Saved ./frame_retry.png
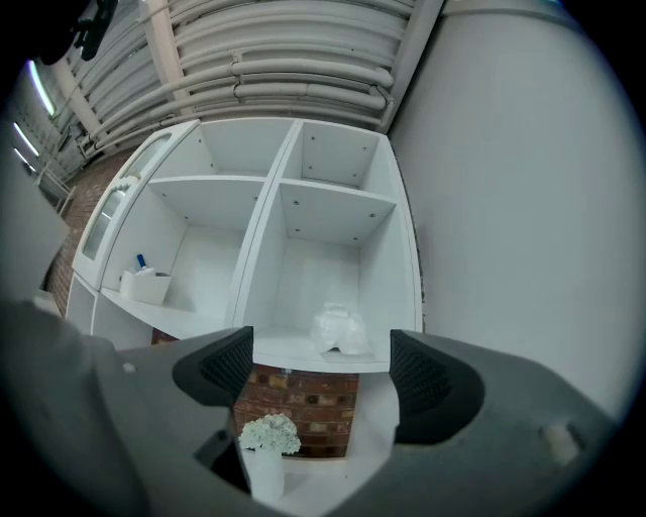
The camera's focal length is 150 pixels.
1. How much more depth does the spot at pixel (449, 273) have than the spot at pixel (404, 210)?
about 0.153 metres
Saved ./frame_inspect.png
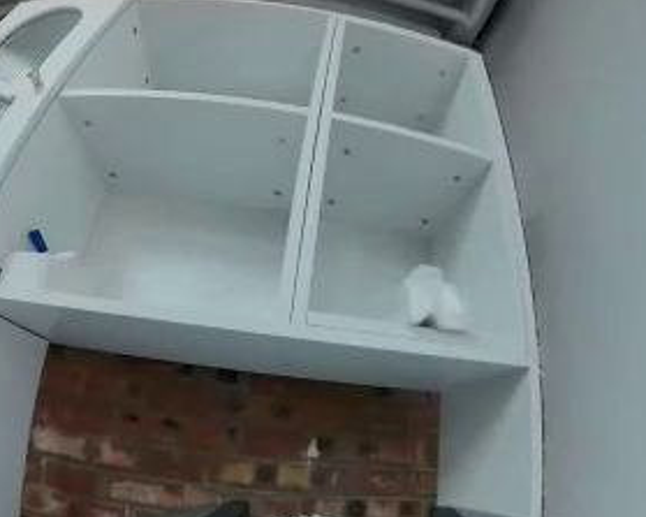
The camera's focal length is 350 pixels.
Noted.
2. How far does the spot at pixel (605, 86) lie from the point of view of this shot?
about 0.640 metres
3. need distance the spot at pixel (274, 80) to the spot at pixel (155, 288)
about 0.512 metres
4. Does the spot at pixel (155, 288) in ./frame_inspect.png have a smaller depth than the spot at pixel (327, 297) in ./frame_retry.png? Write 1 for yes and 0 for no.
0
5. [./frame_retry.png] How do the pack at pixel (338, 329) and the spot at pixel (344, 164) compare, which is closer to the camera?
the pack at pixel (338, 329)
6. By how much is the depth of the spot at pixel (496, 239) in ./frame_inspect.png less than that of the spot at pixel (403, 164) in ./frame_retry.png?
0.341 metres
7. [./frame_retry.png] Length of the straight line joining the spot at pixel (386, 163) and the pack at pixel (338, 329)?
about 0.428 metres
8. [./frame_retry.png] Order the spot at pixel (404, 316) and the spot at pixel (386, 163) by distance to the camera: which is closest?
the spot at pixel (404, 316)
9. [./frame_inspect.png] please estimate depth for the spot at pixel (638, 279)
about 0.497 metres
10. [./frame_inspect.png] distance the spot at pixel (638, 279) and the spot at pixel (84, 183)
about 0.997 metres
